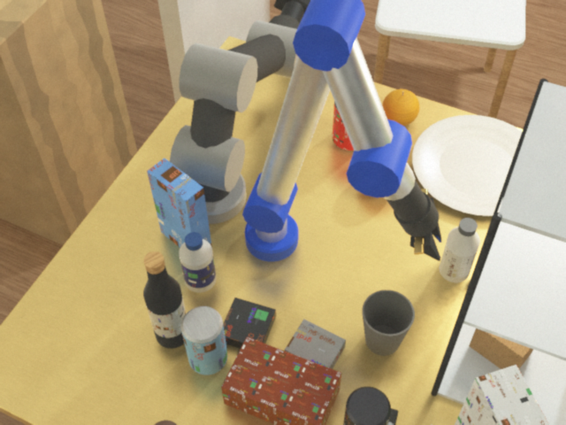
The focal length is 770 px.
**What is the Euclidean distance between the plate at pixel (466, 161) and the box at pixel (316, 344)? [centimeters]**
53 cm.

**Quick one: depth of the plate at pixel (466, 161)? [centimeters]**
156 cm.

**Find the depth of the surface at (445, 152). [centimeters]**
157 cm.

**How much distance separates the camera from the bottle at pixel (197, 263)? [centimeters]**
131 cm.

